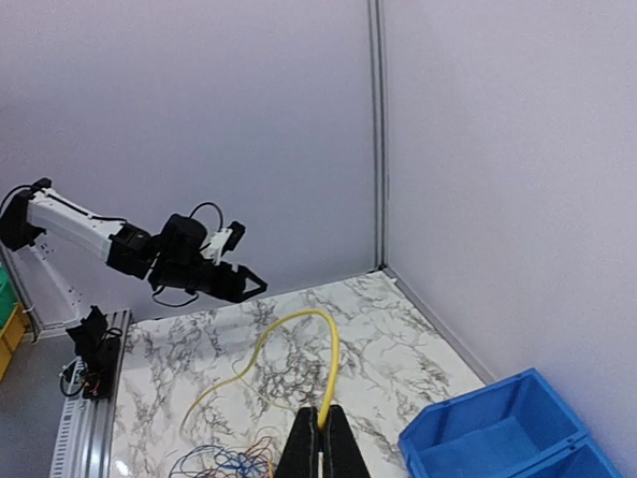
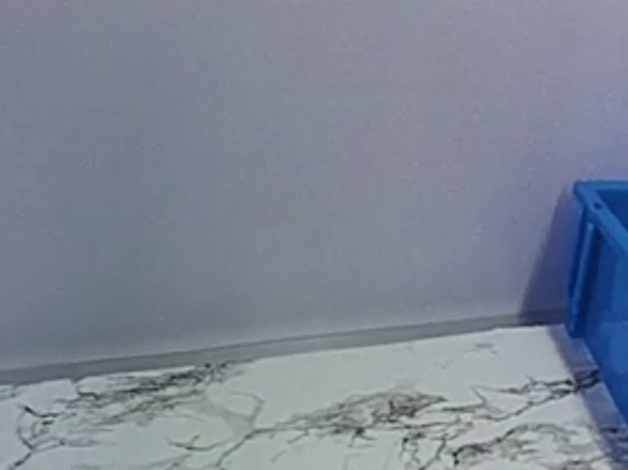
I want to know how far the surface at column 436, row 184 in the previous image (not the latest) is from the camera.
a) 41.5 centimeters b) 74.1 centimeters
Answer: b)
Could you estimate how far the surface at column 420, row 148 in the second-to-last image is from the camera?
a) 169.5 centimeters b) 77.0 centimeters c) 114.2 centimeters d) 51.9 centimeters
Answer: b)
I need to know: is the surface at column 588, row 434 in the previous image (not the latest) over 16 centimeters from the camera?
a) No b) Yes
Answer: b)
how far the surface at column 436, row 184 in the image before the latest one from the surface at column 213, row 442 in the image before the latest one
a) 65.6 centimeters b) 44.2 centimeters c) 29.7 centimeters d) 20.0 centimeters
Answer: a)
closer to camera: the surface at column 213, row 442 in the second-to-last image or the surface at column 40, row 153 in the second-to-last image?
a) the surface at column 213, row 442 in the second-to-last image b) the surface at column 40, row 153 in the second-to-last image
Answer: a)
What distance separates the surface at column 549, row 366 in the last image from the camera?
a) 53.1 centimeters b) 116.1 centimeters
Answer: a)
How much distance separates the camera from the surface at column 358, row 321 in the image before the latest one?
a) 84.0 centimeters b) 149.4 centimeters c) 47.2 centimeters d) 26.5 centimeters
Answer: a)
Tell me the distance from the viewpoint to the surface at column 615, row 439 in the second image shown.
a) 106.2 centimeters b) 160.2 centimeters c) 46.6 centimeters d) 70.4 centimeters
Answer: c)
